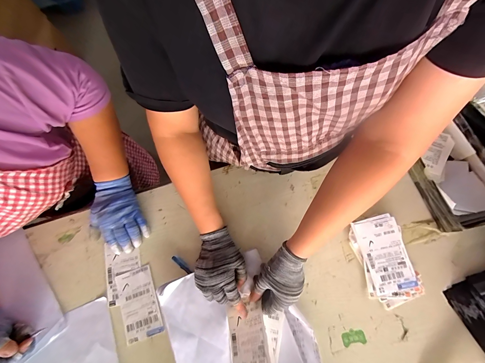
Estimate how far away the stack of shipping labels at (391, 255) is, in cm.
42.8
